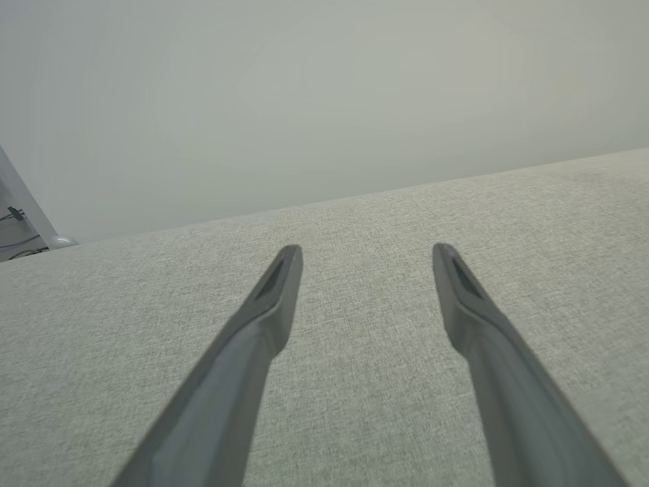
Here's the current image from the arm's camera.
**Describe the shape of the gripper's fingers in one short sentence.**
They are long and tapered, narrowing to rounded tips.

**Estimate, in the real 3D scene, the distance from the surface at (121,260) to the pale wall located at (328,101).**
That's roughly 13.4 in.

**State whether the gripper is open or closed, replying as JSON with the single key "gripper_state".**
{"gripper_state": "open"}

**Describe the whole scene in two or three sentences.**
Two grey gripper fingers reach into view over a flat, speckled grey surface with nothing lying on it in front of them. Behind the surface is a plain, pale upright panel or wall. At the left edge, part of a light-coloured post and some dark cables can be seen.

**Where along the depth axis is the surface at (472,247), counting from the camera?**
The camera is 8.9 in from the surface at (472,247).

